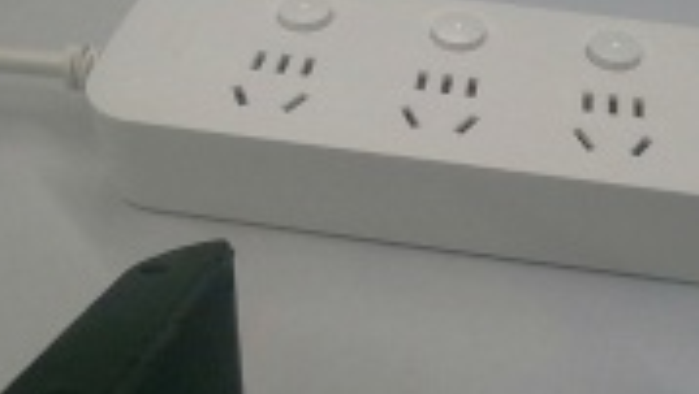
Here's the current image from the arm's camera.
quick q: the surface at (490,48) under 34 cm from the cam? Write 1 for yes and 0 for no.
1
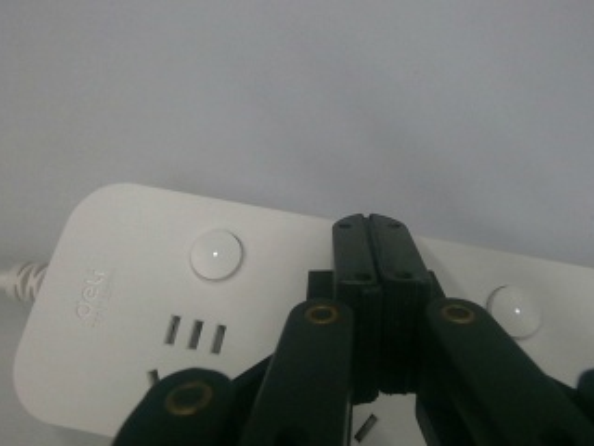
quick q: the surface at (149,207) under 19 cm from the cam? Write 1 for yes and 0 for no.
1
